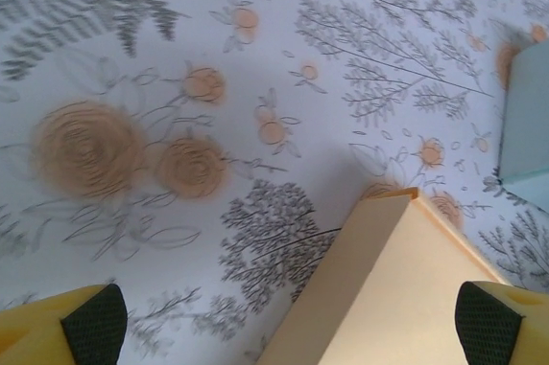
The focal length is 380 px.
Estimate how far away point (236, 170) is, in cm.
17.2
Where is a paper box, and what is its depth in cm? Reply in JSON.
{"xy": [368, 329], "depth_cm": 13.8}
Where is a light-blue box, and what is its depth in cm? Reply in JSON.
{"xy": [542, 169], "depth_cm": 21.8}
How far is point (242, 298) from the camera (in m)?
0.161
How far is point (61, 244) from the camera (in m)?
0.138
